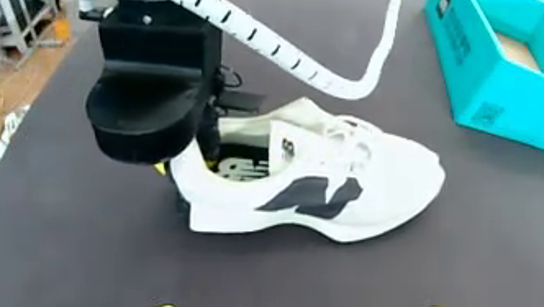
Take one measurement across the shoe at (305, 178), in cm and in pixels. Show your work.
True size ≈ 12.1 cm
Opposite edges: (302, 226), (311, 103)
Size in pixels = sqrt((311 - 302)^2 + (226 - 103)^2) = 123 px
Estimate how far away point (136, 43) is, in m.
0.169
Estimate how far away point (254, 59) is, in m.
0.488
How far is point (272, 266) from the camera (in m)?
0.341
